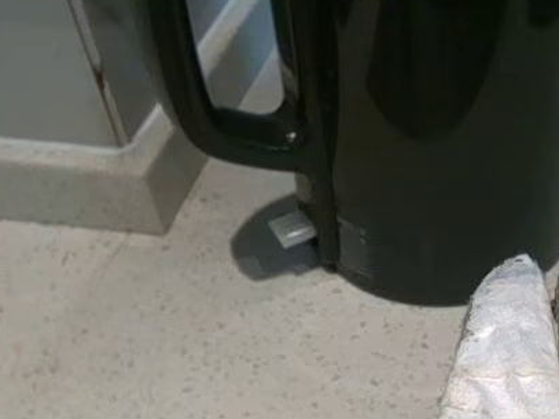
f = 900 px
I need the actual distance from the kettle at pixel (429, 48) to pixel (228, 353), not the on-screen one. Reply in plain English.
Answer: Roughly 173 mm.
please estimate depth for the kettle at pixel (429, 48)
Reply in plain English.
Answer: Somewhere near 353 mm.
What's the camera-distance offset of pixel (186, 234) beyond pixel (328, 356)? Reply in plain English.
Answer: Just about 79 mm.
